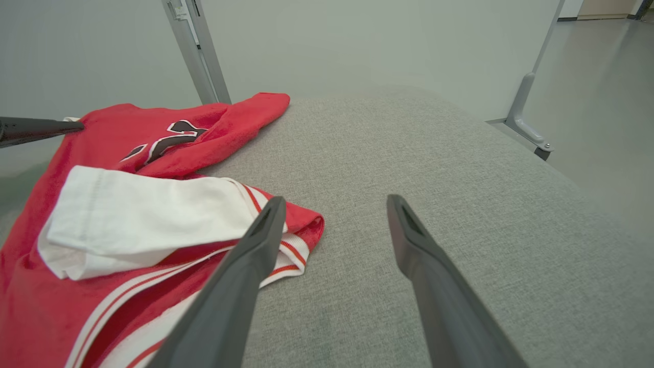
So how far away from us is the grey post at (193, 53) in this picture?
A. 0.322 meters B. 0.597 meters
B. 0.597 meters
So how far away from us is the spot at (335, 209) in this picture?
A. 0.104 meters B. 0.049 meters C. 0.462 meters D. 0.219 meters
D. 0.219 meters
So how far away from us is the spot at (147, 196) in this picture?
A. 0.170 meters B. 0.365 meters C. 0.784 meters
A. 0.170 meters
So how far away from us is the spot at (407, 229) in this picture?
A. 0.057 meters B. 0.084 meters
B. 0.084 meters
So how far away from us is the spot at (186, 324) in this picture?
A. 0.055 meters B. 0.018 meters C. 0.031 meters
A. 0.055 meters
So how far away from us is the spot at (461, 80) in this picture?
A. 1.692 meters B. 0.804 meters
B. 0.804 meters
